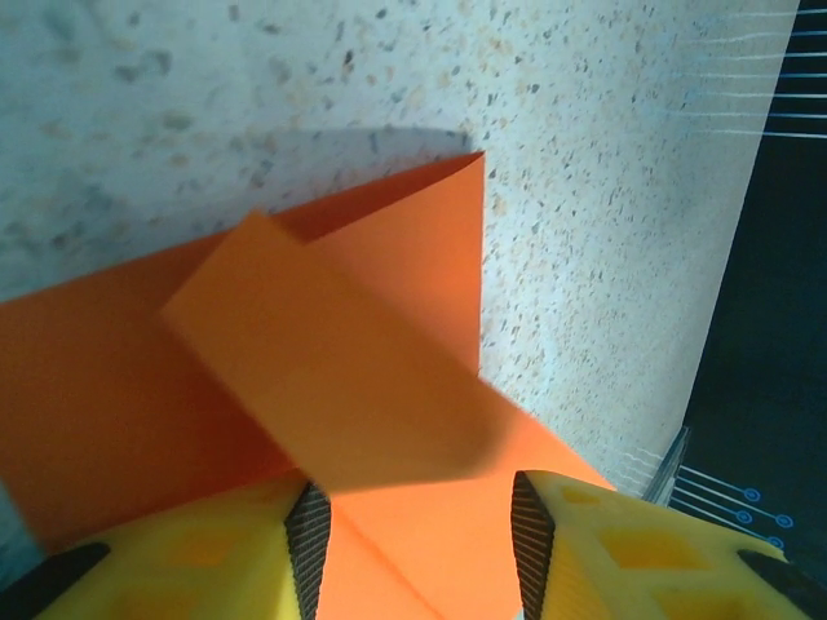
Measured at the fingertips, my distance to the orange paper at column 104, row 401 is 2.2 in.
